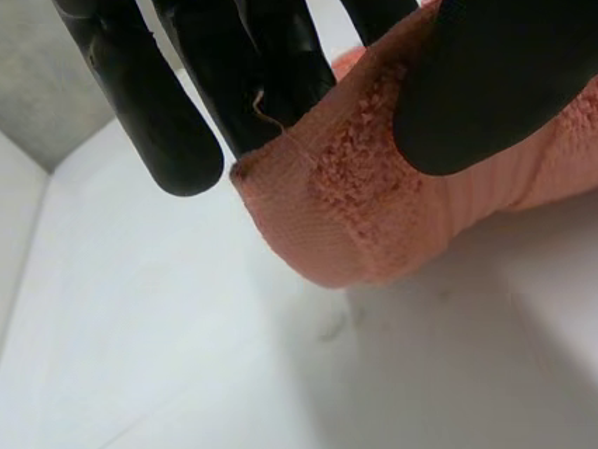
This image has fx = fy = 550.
Operator: Find which of pixel column 215, row 341 and pixel column 535, row 261 lies farther from the camera.
Robot: Pixel column 215, row 341.
Operator: distance from camera to pixel column 303, row 305, in centimetres?
Robot: About 28.9 centimetres.
Operator: What's the z-distance of pixel column 7, row 438 from the camera, in centimetres?
Robot: About 37.8 centimetres.
Operator: Work out whether pixel column 260, row 302 or pixel column 77, row 285 is the more distant one.
Robot: Pixel column 77, row 285.
Operator: Let me know the depth of pixel column 316, row 387. Measure in centimetres.
Robot: About 25.1 centimetres.
Operator: What's the 3D distance pixel column 535, row 261 to pixel column 303, row 305, in centimetres?
Robot: About 11.9 centimetres.
